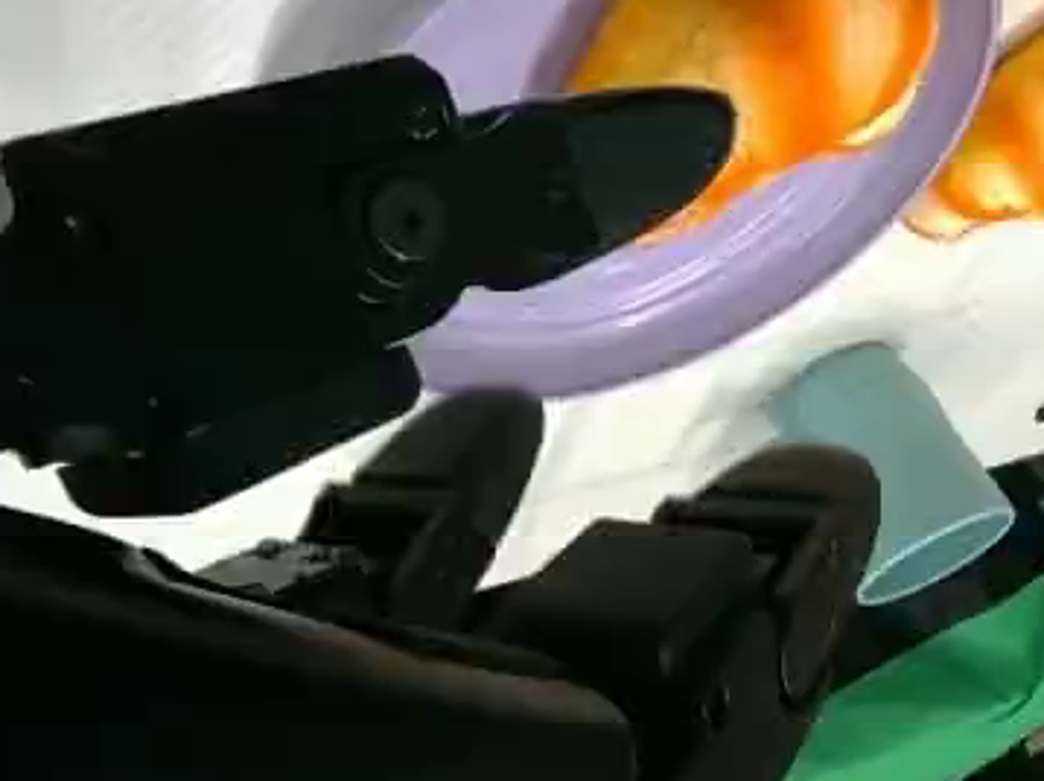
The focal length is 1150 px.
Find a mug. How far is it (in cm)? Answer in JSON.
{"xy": [899, 464], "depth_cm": 47.1}
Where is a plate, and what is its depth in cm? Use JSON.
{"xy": [660, 281], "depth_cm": 37.4}
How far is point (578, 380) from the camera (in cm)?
36.9
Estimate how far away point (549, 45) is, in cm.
27.1
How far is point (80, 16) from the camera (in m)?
0.22
